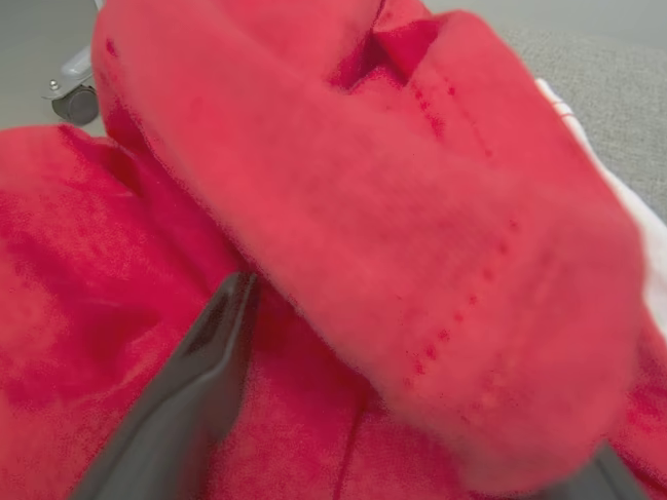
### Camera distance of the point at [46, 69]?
890 mm

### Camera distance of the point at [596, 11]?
524 mm

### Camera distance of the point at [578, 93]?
233 mm

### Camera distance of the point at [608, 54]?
262 mm

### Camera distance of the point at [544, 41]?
272 mm

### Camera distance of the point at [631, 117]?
219 mm

